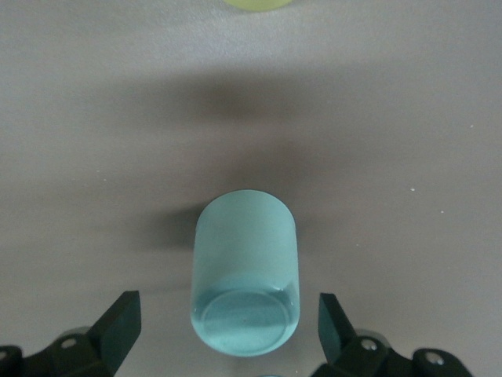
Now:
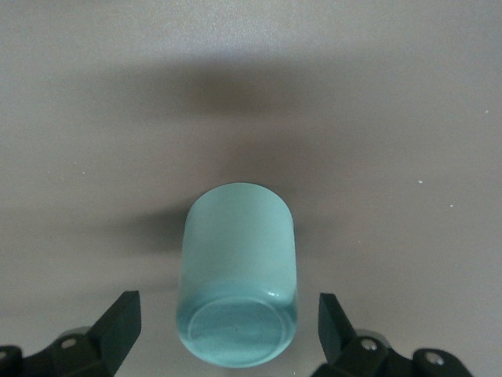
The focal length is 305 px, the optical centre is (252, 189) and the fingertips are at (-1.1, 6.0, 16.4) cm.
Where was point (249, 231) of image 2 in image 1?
[256, 233]
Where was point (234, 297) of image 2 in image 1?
[242, 291]
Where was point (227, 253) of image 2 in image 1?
[235, 252]
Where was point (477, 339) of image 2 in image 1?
[473, 339]
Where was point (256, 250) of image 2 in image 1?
[261, 250]
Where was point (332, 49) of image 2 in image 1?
[330, 59]
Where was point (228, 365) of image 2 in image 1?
[237, 354]
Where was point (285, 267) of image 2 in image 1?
[289, 265]
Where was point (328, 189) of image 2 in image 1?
[327, 195]
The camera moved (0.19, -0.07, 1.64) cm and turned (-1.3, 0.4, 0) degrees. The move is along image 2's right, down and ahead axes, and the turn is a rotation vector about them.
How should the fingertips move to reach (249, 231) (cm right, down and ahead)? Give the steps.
Match in image 1: (256, 233)
Lens distortion: small
With the camera's turn undone = (256, 233) rotated by (1.3, -0.4, 0) degrees = (254, 226)
Disparity in x = 254 - 249 = 5 px, too small to triangulate
Depth by eye: about 16.0 cm
Right of the camera = (x - centre x) * depth / focal length = (249 - 252) * 16.0 / 305 = -0.2 cm
Down from the camera = (y - centre y) * depth / focal length = (231 - 189) * 16.0 / 305 = 2.2 cm
From the fingertips = (right, down, depth) - fingertips = (-0.2, 2.2, 16.0) - (-1.1, 6.0, 16.4) = (0.9, -3.8, -0.4) cm
If I closed now, would that point be between the fingertips? no
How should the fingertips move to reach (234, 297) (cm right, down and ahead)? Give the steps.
Match in image 1: (242, 291)
Lens distortion: small
With the camera's turn undone = (242, 291) rotated by (1.3, -0.4, 0) degrees = (240, 283)
Disparity in y = 283 - 297 = -14 px
Pixels from centre = 283 - 189 = 94 px
Depth = (focal length * move down - pixels from centre * move ahead) / disparity = (305 * (-0.07) - 94 * 1.64) / (-14) = (-21.35 - 154.16) / (-14) = -175.51 / (-14) = 12.5 cm
Right of the camera = (x - centre x) * depth / focal length = (234 - 252) * 12.5 / 305 = -0.7 cm
Down from the camera = (y - centre y) * depth / focal length = (297 - 189) * 12.5 / 305 = 4.4 cm
From the fingertips = (right, down, depth) - fingertips = (-0.7, 4.4, 12.5) - (-1.1, 6.0, 16.4) = (0.4, -1.6, -3.9) cm
If I closed now, would that point be between the fingertips? no
